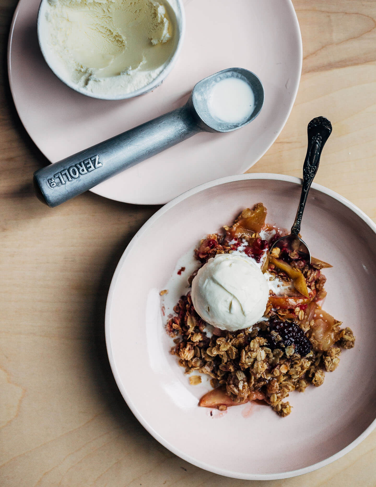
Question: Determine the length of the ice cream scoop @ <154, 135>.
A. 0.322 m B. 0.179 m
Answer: B

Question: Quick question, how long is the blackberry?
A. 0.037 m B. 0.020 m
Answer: A

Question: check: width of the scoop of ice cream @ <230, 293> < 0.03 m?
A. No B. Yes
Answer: A

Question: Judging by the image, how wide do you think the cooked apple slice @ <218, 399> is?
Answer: 0.016 m

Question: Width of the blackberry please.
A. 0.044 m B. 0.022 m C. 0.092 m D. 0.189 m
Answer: B

